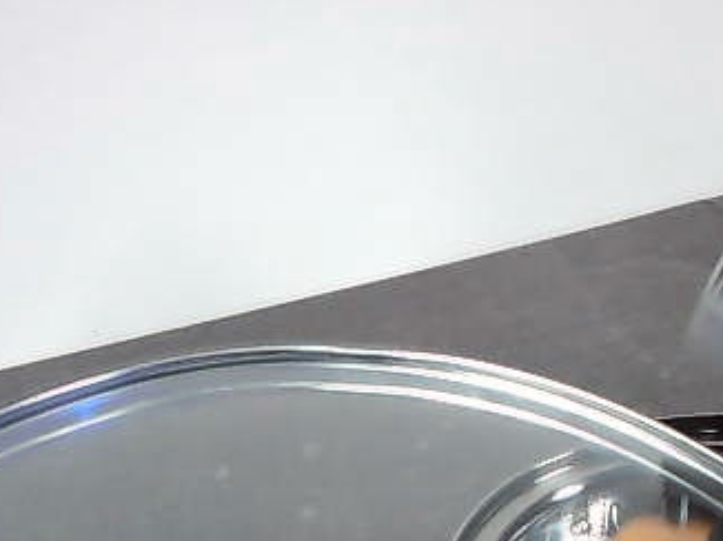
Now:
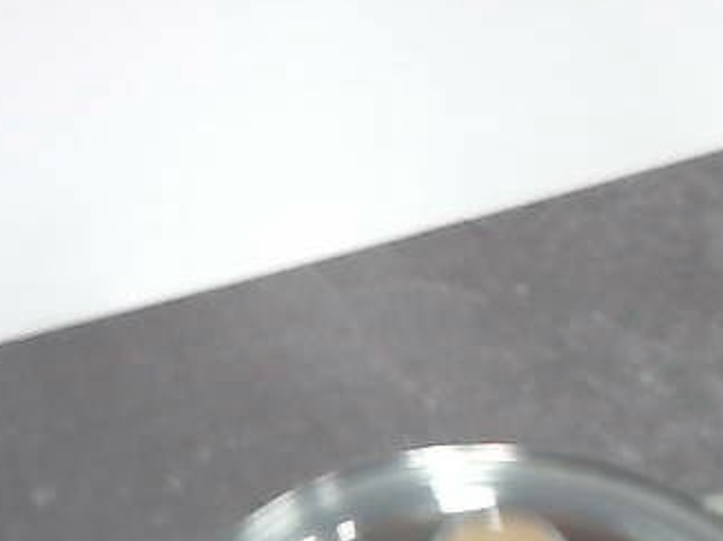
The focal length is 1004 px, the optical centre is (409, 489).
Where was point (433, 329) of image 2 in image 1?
[669, 305]
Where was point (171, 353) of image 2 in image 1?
[420, 324]
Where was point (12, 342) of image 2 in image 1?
[281, 313]
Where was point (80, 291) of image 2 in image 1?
[341, 268]
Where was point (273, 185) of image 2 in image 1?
[520, 169]
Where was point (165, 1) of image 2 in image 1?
[435, 0]
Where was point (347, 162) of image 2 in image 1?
[590, 147]
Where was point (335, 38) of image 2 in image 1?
[589, 28]
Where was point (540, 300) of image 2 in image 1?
out of view
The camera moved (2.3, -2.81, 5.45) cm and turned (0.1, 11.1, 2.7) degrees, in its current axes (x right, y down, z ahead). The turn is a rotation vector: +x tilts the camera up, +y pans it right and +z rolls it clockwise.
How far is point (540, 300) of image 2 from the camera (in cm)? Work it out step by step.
Match in image 1: out of view, so can't triangulate
Depth by eye ≈ 80.2 cm
